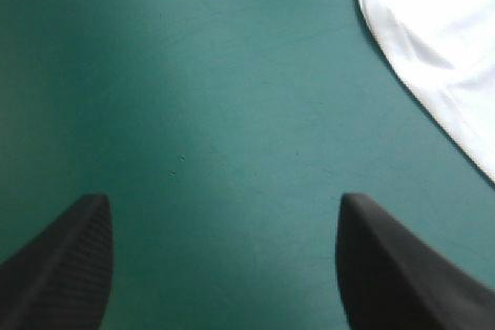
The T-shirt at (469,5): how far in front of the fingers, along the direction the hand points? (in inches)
~12.5 inches.

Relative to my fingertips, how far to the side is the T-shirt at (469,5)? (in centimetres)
Right 20.0 centimetres.

